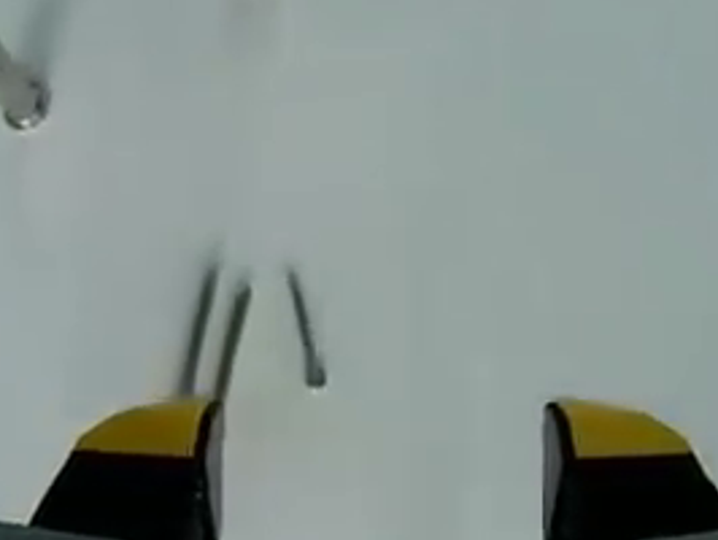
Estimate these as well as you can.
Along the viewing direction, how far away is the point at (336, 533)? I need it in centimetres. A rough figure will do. 18 cm
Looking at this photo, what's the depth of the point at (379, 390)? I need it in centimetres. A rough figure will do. 19 cm
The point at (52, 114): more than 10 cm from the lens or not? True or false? True
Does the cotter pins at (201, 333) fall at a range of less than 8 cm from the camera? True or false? False
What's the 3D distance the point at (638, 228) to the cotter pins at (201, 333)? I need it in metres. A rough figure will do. 0.17 m
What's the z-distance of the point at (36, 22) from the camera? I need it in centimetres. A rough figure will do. 17 cm
